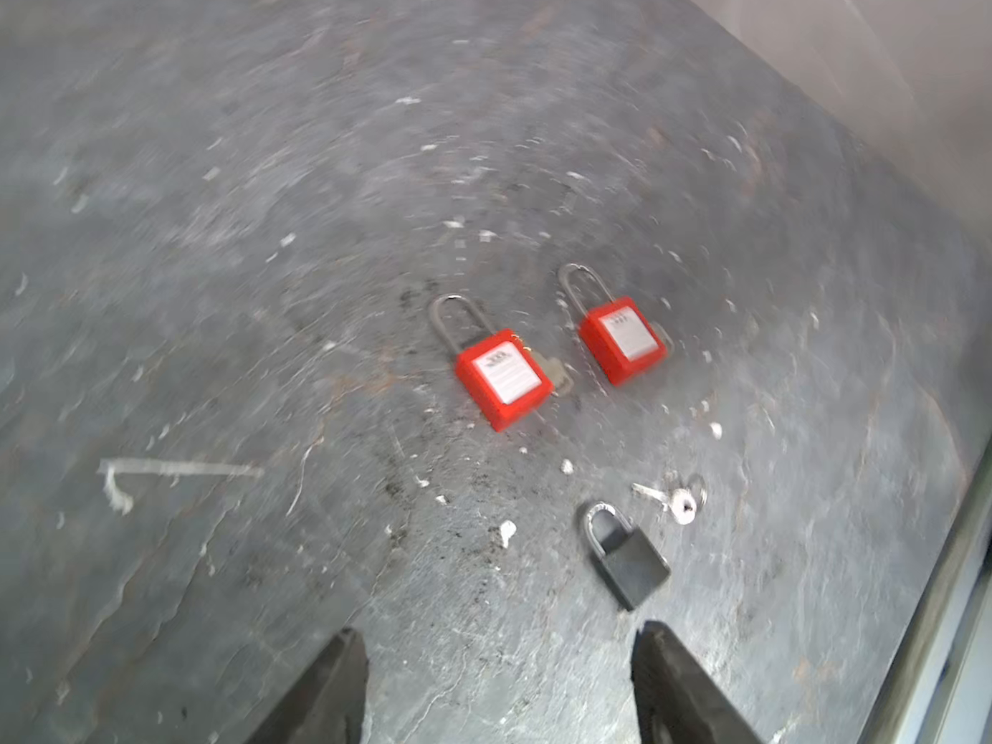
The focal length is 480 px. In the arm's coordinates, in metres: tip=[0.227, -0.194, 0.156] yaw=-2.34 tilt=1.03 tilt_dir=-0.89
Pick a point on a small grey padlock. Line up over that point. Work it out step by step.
Small grey padlock: pixel (633, 565)
Where the gripper would land: (428, 689)
Gap right in the image: about 0.101 m
Gap up in the image: about 0.052 m
Image right, in the arm's axes = (cos(yaw), sin(yaw)) = (cos(-2.34), sin(-2.34)) = (-0.696, -0.718)
Image up, in the arm's axes = (-sin(yaw), cos(yaw)) = (0.718, -0.696)
Move = gap right * image right + gap up * image up = 0.101 * (-0.696, -0.718) + 0.052 * (0.718, -0.696) = (-0.033, -0.109) m
Goal = tip + move = (0.227, -0.194) + (-0.033, -0.109) = (0.194, -0.303) m
Length of the move = sqrt((-0.033)^2 + (-0.109)^2) = 0.114 m
Already lined up (within 0.02 m)? 0.114 >= 0.02, so no
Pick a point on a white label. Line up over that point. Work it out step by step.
White label: pixel (504, 368)
Where the gripper would land: (428, 689)
Gap right in the image: about 0.030 m
Gap up in the image: about 0.149 m
Image right, in the arm's axes = (cos(yaw), sin(yaw)) = (cos(-2.34), sin(-2.34)) = (-0.696, -0.718)
Image up, in the arm's axes = (-sin(yaw), cos(yaw)) = (0.718, -0.696)
Move = gap right * image right + gap up * image up = 0.030 * (-0.696, -0.718) + 0.149 * (0.718, -0.696) = (0.086, -0.125) m
Goal = tip + move = (0.227, -0.194) + (0.086, -0.125) = (0.313, -0.319) m
Length of the move = sqrt(0.086^2 + (-0.125)^2) = 0.152 m
Already lined up (within 0.02 m)? 0.152 >= 0.02, so no
